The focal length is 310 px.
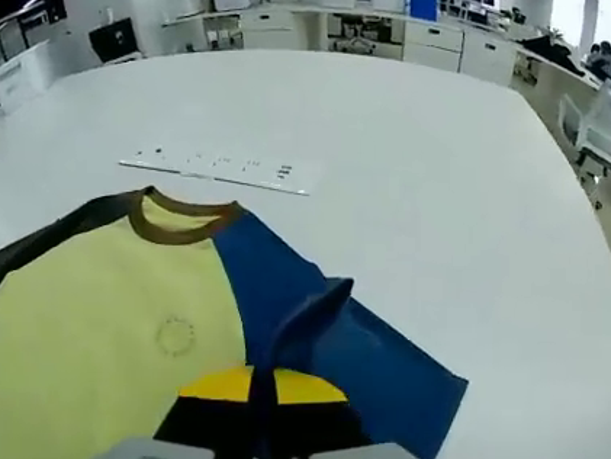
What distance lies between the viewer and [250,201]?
328 mm

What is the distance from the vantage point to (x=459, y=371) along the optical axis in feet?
0.652

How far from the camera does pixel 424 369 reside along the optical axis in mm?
195

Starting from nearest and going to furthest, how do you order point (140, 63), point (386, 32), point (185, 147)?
1. point (185, 147)
2. point (140, 63)
3. point (386, 32)

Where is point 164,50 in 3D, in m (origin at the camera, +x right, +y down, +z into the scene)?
(-1.215, -1.644, 2.213)

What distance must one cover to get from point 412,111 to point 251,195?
1.116 feet

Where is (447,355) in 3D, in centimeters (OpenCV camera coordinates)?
(11.5, 9.7, 20.9)

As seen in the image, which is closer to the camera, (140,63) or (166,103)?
(166,103)

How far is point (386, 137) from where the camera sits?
0.423 metres

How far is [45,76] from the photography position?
2.693ft

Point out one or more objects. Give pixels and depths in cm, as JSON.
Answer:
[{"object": "shirt", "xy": [362, 368], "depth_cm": 19.4}, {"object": "flat white strip", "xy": [216, 164], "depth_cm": 37.7}, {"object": "blue sleeve", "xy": [311, 308], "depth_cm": 12.7}]

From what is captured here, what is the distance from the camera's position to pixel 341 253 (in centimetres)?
27.9

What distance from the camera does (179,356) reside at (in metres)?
0.201

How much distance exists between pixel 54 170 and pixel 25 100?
906mm

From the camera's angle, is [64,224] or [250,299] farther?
[64,224]

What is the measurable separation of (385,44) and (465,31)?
241.2 centimetres

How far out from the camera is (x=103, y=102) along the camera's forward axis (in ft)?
1.977

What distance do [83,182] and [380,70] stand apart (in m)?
0.660
